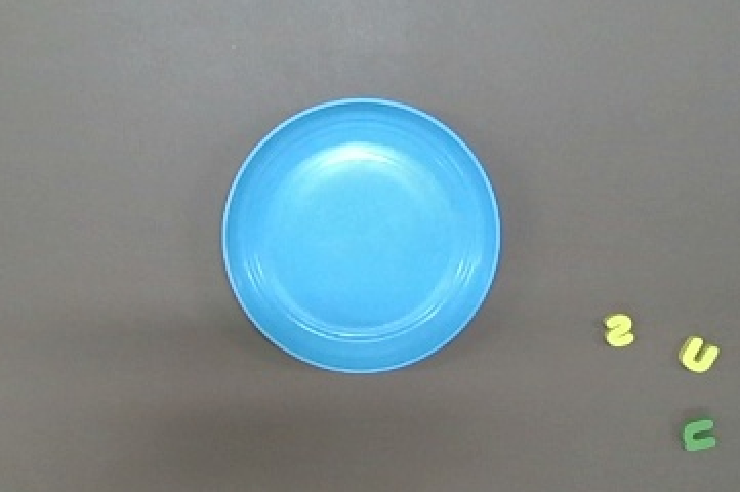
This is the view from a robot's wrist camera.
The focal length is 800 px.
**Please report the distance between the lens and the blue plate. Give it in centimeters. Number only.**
58.2

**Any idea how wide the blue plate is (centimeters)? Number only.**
19.8

